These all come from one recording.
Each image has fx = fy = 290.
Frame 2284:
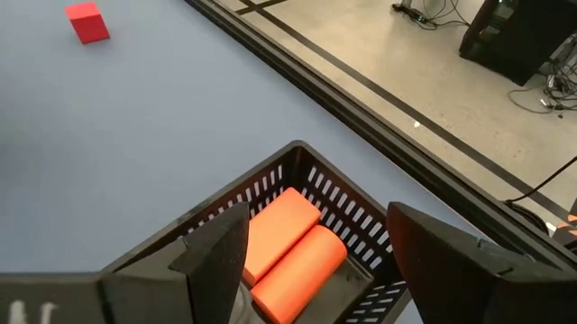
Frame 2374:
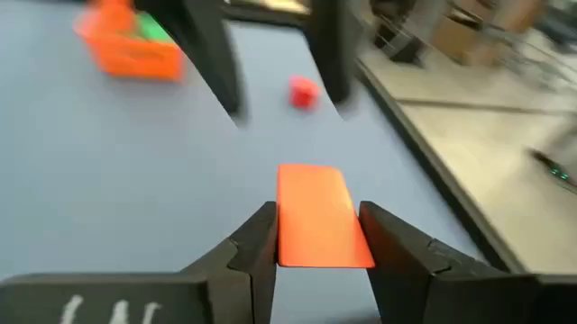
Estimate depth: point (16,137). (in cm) 27.7 cm
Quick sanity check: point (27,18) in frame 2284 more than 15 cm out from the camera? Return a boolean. True
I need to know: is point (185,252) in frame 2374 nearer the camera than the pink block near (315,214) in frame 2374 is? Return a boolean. False
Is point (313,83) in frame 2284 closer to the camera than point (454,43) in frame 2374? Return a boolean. True
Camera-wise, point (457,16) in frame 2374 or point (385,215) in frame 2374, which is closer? Point (385,215) in frame 2374
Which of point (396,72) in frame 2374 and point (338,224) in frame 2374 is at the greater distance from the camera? Point (396,72) in frame 2374
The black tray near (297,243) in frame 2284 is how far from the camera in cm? 18.8 cm
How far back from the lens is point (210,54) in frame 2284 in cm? 33.6 cm
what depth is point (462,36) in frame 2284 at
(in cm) 216.0 cm
